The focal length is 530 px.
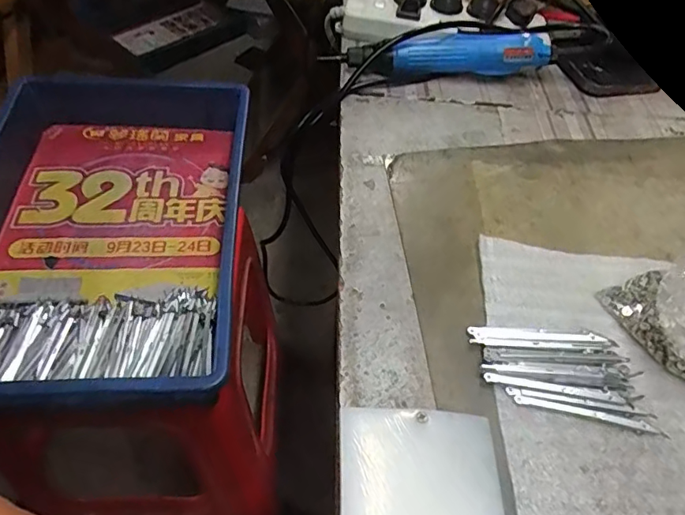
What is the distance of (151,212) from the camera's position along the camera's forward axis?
0.615m

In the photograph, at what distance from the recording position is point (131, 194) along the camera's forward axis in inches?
24.53

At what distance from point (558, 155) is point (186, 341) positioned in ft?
1.250

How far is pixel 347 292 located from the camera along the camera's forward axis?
0.386 meters

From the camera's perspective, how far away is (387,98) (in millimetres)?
512

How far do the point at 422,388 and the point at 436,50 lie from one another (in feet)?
1.091

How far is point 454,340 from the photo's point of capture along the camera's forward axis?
0.367m

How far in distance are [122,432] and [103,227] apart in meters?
0.492

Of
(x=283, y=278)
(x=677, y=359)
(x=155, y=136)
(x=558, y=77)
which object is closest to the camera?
(x=677, y=359)

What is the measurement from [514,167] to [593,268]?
0.384 feet

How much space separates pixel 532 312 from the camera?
0.384 meters

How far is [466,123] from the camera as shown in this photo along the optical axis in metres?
0.504

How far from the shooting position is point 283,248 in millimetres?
1043

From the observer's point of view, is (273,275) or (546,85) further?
(273,275)

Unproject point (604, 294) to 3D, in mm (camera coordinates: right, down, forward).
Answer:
(196, 27, 396)

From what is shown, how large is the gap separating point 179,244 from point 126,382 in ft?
0.671

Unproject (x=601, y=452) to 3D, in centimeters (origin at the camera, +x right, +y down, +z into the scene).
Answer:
(16.1, 12.1, 33.0)

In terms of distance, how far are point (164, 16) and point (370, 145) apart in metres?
0.981

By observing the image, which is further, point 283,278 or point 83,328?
point 283,278

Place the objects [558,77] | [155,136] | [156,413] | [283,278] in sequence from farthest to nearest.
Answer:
[283,278], [155,136], [558,77], [156,413]

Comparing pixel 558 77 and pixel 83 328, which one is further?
pixel 558 77

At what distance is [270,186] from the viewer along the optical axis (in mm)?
1212

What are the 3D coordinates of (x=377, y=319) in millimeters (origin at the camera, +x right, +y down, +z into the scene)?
(25, 44, 375)
